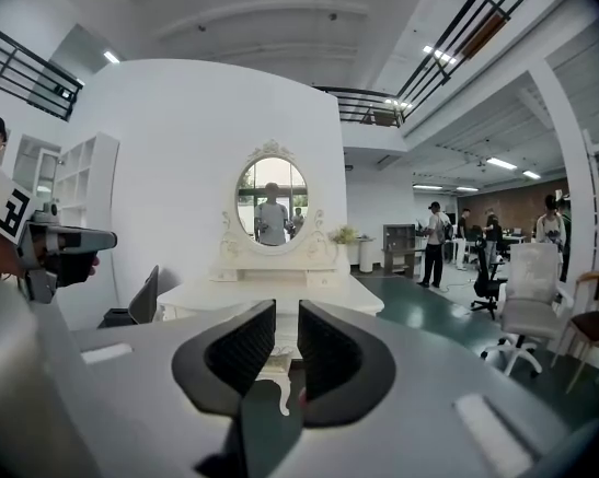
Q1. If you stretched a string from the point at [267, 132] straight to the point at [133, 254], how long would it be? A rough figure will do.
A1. around 134 centimeters

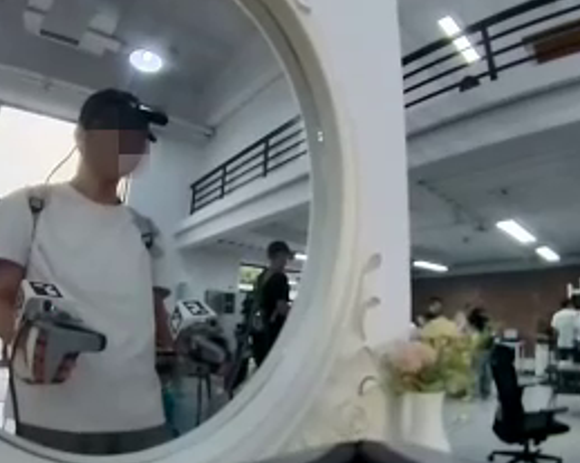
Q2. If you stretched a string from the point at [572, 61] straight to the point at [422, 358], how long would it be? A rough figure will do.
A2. around 250 centimeters

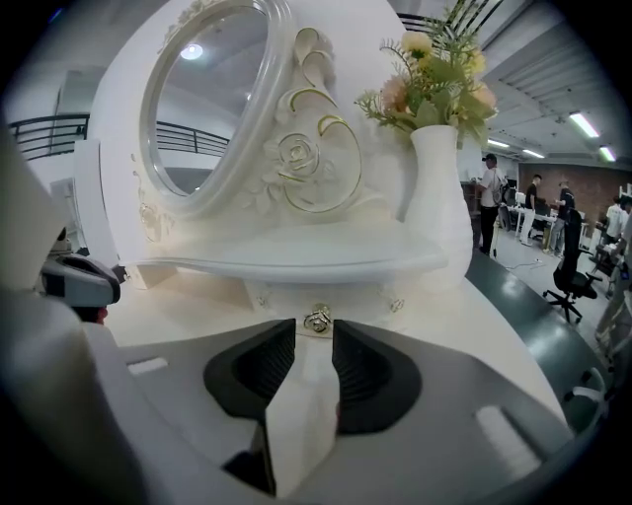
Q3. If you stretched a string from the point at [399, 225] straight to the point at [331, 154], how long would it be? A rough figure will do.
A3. around 13 centimeters

